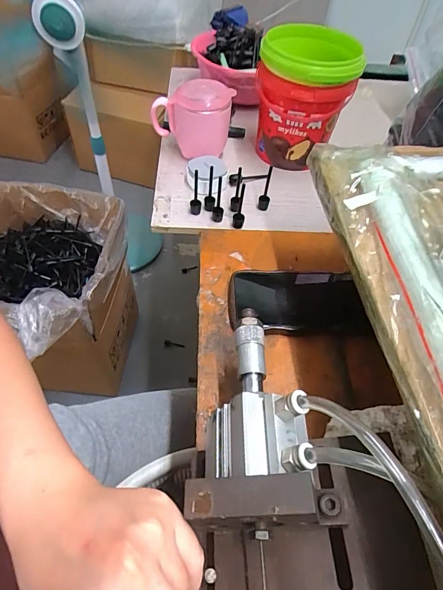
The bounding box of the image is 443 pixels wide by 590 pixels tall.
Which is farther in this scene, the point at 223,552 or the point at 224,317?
the point at 224,317

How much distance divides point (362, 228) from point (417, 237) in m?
0.040

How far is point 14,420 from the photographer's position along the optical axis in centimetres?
23.7

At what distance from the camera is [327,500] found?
0.750ft

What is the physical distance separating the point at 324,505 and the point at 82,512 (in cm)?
14.1

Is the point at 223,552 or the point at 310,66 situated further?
the point at 310,66

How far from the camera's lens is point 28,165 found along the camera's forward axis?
185.2 cm

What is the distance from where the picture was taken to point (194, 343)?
1174 millimetres

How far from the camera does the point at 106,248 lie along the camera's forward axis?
0.803 m

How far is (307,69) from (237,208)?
0.183 meters

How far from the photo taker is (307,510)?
189mm

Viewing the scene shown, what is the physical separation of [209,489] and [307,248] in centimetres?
32.0

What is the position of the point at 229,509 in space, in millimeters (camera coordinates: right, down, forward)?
(4, 114, 197)

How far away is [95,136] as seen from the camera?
109.2cm

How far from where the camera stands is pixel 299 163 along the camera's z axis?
1.815 feet

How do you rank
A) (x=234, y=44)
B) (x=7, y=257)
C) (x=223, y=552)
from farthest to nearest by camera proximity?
(x=7, y=257) > (x=234, y=44) > (x=223, y=552)

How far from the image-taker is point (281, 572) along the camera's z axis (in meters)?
0.232

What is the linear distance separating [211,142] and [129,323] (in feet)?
2.188

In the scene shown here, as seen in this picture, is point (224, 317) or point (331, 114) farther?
point (331, 114)

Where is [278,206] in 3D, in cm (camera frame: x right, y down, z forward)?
(7.9, -12.3, 51.5)

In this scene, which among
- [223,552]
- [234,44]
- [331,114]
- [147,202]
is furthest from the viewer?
[147,202]

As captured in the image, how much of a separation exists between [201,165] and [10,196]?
2.169 feet

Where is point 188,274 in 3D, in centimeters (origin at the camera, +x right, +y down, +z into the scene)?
(-12.1, -7.4, 137.0)
